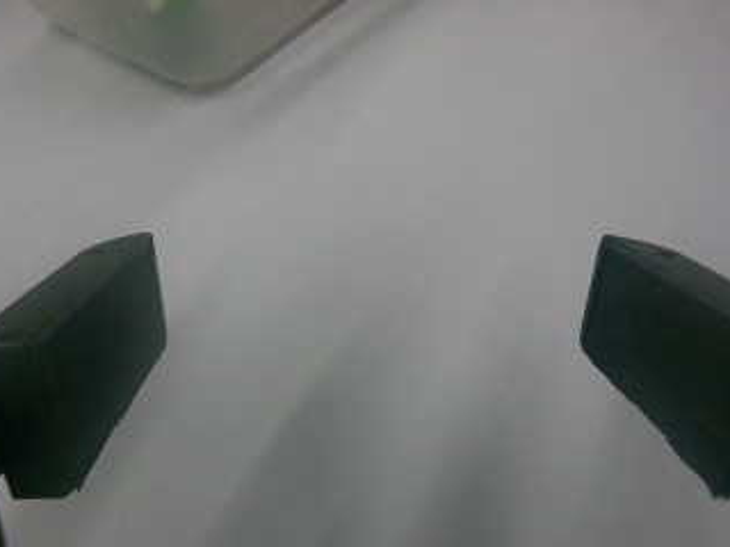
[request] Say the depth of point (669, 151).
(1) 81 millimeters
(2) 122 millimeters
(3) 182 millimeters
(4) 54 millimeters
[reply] 3
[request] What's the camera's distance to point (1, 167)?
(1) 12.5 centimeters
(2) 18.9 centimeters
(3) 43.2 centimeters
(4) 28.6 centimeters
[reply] 2
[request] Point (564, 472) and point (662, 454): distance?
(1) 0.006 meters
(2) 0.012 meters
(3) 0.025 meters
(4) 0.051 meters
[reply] 3
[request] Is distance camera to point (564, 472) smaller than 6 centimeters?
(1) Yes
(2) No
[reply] 2
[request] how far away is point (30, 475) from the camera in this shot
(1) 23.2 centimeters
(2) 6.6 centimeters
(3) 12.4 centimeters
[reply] 2
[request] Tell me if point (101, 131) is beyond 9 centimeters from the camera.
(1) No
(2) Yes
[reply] 2
